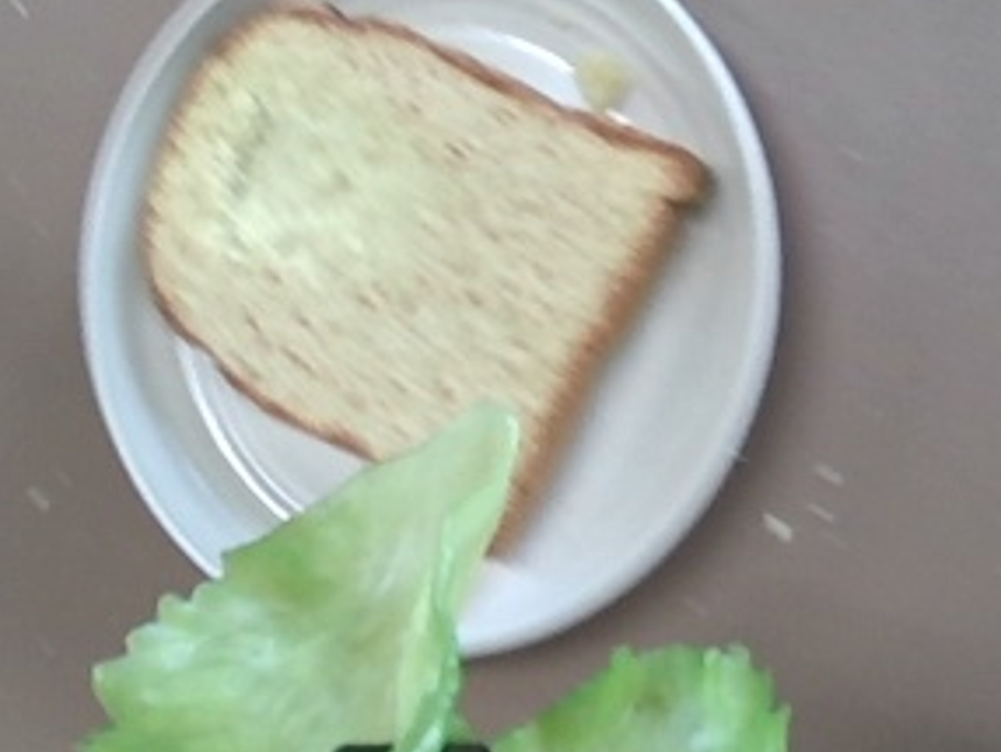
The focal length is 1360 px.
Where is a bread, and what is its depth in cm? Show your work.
Pixel: (400, 243)
Opposite edges: (292, 422), (484, 68)
Apparent span = sqrt((484 - 292)**2 + (422 - 68)**2) = 403 px
True span ~ 10.8 cm
Depth = focal length * true span / apparent span = 1360 * 10.8 / 403 = 36.4 cm
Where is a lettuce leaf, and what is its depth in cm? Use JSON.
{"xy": [313, 645], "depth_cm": 17.2}
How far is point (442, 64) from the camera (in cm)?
35.4
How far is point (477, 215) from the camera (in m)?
0.350
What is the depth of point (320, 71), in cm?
36.6
